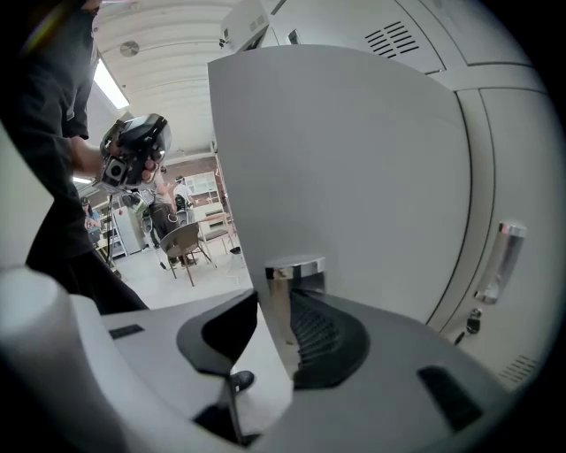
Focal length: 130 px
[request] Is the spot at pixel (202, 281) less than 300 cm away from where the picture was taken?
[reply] yes
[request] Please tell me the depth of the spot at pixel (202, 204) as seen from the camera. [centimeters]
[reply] 400.8
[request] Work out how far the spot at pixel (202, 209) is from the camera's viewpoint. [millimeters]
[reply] 4012
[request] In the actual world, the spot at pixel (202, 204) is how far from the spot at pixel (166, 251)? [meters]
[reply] 3.076
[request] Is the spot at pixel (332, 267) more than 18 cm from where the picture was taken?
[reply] no
